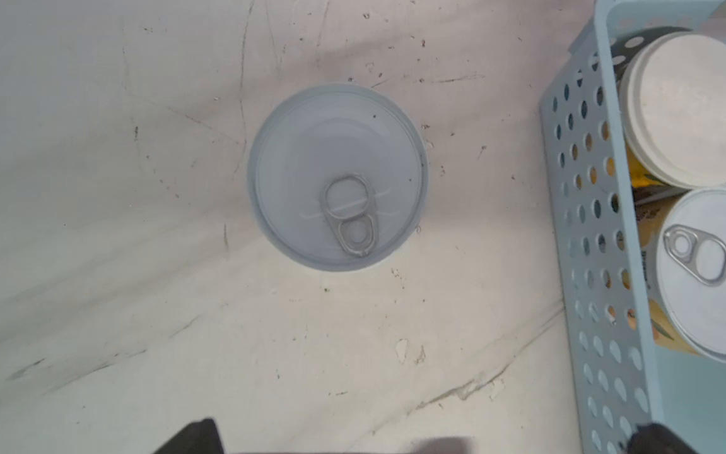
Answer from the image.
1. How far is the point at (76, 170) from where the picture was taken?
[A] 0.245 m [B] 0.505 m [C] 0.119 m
A
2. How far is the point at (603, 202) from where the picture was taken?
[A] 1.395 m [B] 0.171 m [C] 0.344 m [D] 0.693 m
B
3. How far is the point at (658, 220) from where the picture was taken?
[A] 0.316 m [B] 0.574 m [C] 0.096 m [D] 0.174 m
D
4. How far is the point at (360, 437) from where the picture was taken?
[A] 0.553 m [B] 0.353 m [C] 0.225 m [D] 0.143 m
C
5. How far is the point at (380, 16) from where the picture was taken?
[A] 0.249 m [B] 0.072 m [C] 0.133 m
A
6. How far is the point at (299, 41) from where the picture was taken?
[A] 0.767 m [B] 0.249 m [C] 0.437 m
B
